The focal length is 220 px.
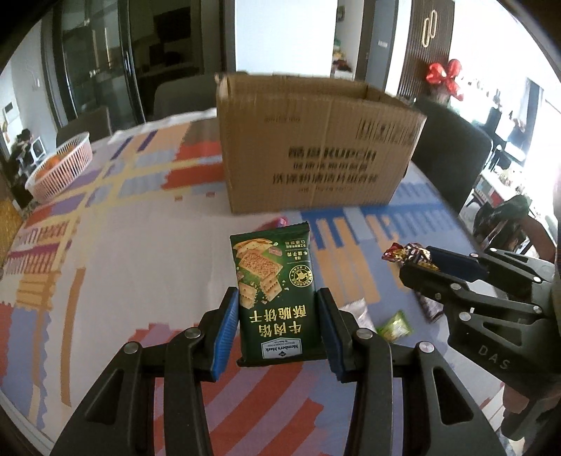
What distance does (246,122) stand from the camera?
0.569 ft

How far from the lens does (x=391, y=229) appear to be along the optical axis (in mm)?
266

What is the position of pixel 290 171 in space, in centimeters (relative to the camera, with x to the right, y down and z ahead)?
(1.4, -7.3, 22.6)

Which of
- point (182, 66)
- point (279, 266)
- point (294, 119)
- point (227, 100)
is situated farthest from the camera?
point (182, 66)

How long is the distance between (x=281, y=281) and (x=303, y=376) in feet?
0.35

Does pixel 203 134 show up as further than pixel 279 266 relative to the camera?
Yes

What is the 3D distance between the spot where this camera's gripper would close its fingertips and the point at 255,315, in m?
0.03

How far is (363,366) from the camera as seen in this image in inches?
2.48

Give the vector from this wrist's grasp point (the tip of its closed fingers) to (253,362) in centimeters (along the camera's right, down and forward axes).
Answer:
(-1.3, 3.1, -3.0)

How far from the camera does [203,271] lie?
22.1 cm

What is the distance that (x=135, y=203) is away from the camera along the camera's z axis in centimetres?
28.9

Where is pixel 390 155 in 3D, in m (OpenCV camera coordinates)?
(0.134, -0.099, 0.218)

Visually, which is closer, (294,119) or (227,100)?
(227,100)

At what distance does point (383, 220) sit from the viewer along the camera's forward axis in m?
0.28

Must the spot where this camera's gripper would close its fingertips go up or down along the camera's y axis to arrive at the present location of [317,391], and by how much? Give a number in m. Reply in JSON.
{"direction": "down", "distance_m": 0.096}

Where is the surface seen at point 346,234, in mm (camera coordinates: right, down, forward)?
(85, -6, 259)

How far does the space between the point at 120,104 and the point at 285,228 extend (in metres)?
1.80

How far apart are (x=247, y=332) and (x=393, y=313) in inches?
6.53

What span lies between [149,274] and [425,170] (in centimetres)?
84.2

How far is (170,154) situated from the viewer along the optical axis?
1.250ft

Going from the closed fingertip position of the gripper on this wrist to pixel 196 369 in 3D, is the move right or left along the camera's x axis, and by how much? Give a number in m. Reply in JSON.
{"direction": "left", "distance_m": 0.028}

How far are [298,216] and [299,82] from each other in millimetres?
204

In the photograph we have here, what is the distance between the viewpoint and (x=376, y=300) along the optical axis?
20.3 centimetres

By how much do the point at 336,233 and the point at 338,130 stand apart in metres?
0.12

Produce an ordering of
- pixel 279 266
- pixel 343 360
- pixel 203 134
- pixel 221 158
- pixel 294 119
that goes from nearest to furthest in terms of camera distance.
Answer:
pixel 343 360
pixel 279 266
pixel 294 119
pixel 221 158
pixel 203 134

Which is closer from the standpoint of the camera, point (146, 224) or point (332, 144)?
point (332, 144)

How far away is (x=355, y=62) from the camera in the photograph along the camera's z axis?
92.60 inches
